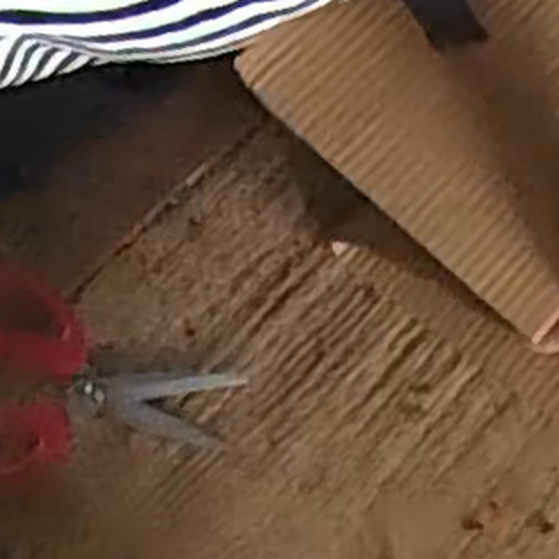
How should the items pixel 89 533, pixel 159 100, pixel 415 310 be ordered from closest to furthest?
1. pixel 89 533
2. pixel 415 310
3. pixel 159 100

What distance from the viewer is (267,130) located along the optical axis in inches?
27.96

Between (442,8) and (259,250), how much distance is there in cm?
17.8

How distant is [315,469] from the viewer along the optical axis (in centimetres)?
62.8

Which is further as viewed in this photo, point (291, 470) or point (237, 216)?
point (237, 216)

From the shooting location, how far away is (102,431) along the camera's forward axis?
0.63m

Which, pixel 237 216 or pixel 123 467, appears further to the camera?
pixel 237 216

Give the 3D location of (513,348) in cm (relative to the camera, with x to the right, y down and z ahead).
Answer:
(13.2, 3.9, 66.1)

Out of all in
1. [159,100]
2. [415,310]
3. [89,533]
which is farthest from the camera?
[159,100]

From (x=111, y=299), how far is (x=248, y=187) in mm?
107

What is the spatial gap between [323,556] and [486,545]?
86 mm

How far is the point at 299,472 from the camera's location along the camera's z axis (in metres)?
0.63

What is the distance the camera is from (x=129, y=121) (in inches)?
29.21

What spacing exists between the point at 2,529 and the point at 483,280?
0.897 ft

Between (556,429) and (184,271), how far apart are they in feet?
0.74

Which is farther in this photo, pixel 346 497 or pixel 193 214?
pixel 193 214

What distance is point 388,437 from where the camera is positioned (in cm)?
63.8

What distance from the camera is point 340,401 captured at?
64.6 cm

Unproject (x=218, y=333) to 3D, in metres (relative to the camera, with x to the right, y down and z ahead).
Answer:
(-0.035, 0.031, 0.662)

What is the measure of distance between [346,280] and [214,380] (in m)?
0.10

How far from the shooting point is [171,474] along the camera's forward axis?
0.62 metres

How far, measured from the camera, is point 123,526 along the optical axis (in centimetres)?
60.8

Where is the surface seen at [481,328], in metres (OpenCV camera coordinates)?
(0.115, 0.028, 0.667)
